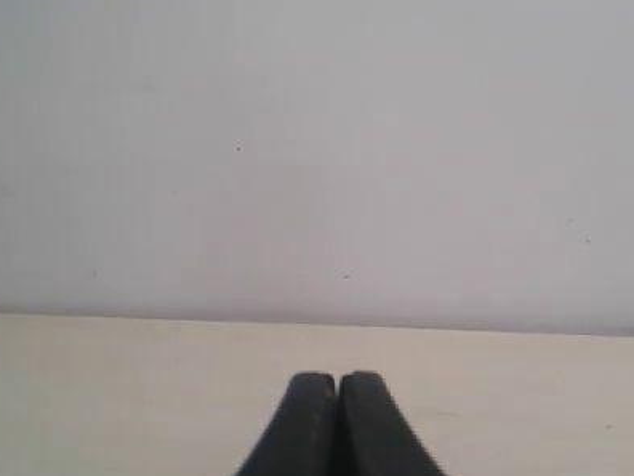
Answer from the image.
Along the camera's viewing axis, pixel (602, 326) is 71.1 cm out.
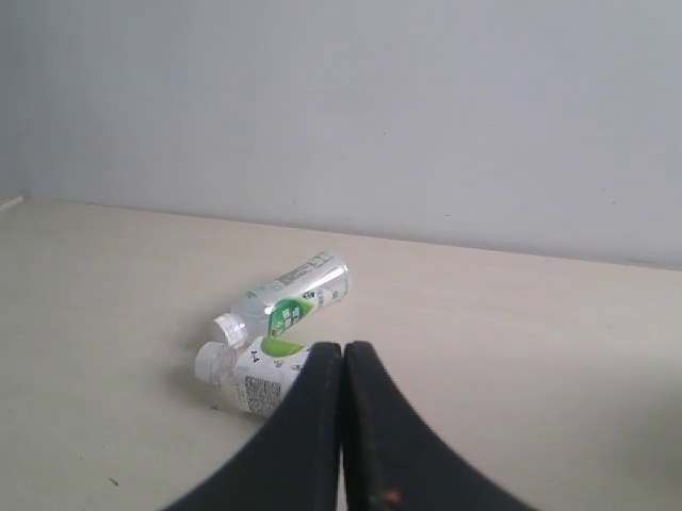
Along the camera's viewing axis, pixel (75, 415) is 52.2 cm out.
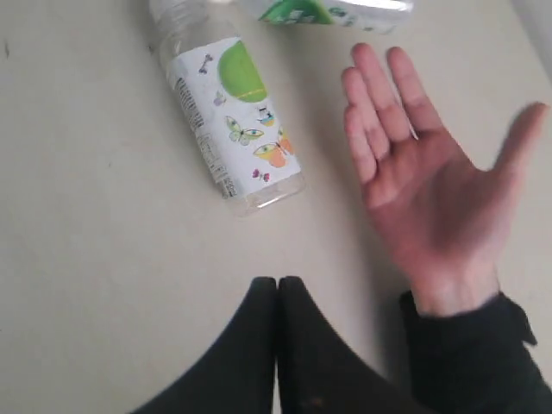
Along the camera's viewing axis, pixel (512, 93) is 45.7 cm out.
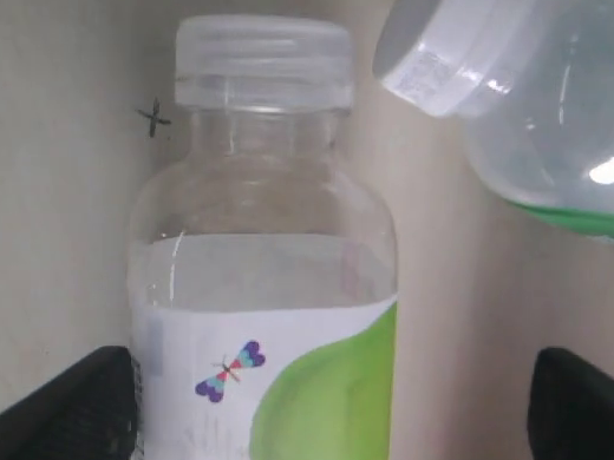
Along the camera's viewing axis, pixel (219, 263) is 11.7 cm out.
